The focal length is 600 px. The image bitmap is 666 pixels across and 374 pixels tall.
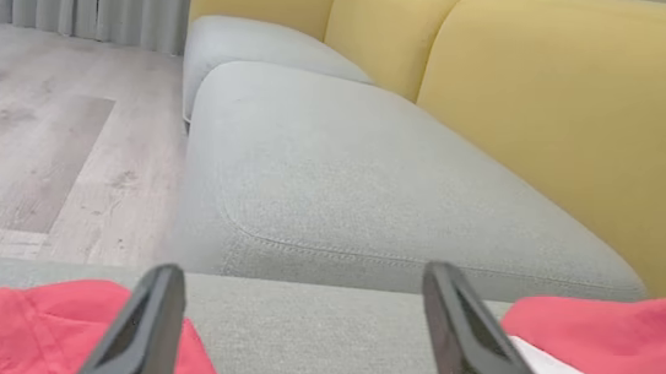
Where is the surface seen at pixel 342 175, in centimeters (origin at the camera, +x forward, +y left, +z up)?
(75.7, -1.1, 1.3)

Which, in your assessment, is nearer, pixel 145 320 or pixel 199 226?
pixel 145 320

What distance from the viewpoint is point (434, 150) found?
1.004m

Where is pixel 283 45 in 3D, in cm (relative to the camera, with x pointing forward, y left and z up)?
(203.3, 16.6, 46.7)

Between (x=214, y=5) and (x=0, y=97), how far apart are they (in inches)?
42.99

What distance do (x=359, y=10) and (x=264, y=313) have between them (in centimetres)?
208.4

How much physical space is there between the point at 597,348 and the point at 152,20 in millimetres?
3461

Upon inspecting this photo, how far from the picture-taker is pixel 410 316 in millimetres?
420

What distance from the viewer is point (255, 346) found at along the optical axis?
0.336m

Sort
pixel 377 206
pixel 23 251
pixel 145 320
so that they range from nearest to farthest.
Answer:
pixel 145 320, pixel 377 206, pixel 23 251

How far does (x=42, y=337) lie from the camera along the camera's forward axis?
242 mm

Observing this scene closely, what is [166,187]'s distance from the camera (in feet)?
5.036

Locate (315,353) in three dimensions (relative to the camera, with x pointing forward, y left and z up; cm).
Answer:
(34.2, 1.0, -9.7)

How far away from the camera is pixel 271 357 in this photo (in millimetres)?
329

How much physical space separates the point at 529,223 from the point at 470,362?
72.9 cm

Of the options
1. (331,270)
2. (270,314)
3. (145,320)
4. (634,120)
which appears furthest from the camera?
(634,120)

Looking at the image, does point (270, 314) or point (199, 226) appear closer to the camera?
point (270, 314)

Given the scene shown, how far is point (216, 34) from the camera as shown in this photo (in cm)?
202.4

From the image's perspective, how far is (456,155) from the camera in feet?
3.344

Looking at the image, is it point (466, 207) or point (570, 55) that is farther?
point (570, 55)

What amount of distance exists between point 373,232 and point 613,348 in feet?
1.286

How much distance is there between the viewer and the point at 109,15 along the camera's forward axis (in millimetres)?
3323

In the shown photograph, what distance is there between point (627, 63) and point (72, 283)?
92.0cm
